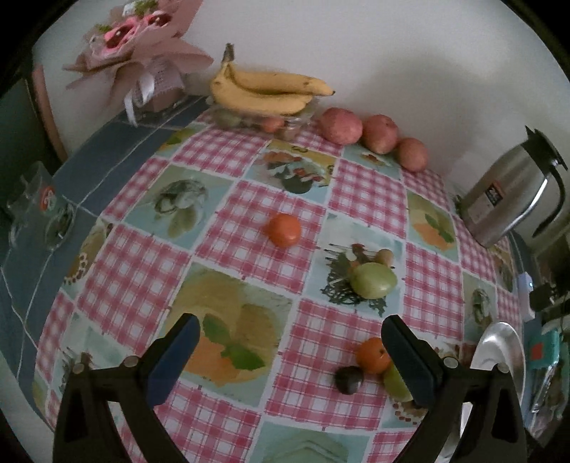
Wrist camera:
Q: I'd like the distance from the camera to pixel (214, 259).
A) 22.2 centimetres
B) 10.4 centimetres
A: A
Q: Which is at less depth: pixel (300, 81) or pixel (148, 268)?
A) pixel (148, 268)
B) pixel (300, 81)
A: A
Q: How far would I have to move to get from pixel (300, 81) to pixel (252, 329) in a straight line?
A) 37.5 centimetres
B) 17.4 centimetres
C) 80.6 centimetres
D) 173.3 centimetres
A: A
